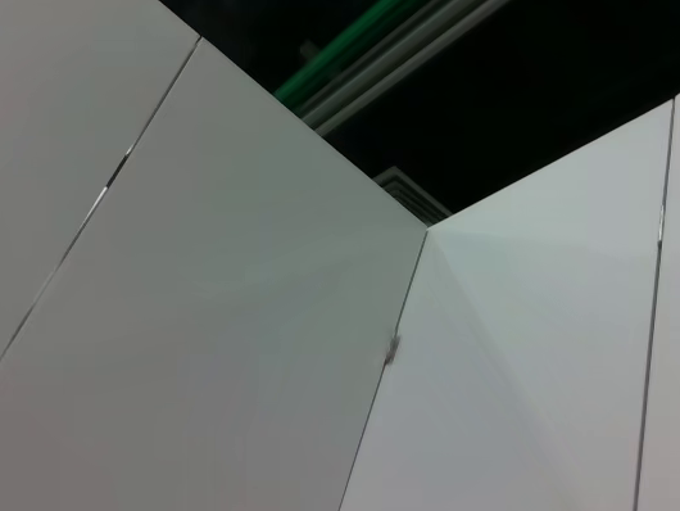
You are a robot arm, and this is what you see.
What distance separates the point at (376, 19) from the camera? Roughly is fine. 225 cm
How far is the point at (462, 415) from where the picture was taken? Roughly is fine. 77 cm
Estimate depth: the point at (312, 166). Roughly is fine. 94 cm
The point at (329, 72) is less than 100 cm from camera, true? no
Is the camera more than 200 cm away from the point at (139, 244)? no
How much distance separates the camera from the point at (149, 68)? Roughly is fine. 83 cm
